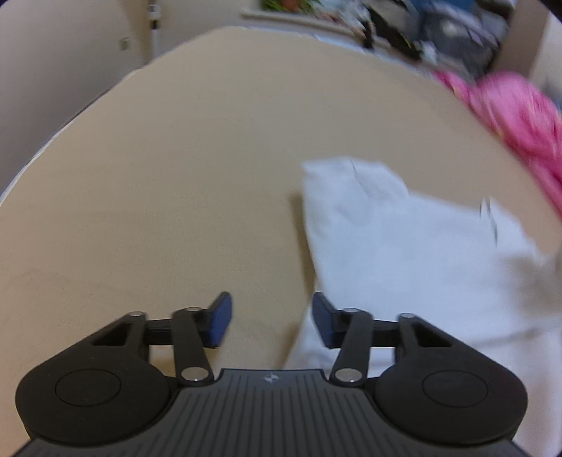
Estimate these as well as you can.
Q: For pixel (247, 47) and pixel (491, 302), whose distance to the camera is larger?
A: Pixel (247, 47)
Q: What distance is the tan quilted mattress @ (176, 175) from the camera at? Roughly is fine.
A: Around 288mm
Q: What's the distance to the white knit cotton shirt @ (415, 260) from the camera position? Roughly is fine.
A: Around 259mm
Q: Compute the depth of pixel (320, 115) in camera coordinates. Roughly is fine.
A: Around 438mm
